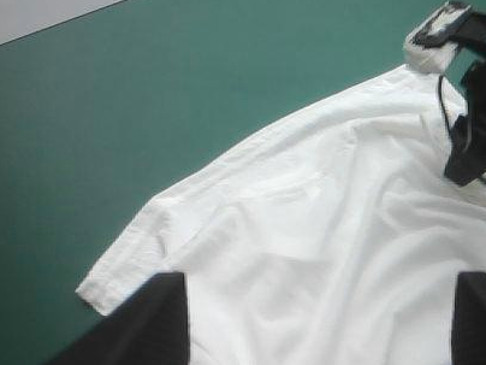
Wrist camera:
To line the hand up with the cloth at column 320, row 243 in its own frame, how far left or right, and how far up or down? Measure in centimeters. 0.2 to the right / 19.9 down
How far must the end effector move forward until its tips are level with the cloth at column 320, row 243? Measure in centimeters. 38.6
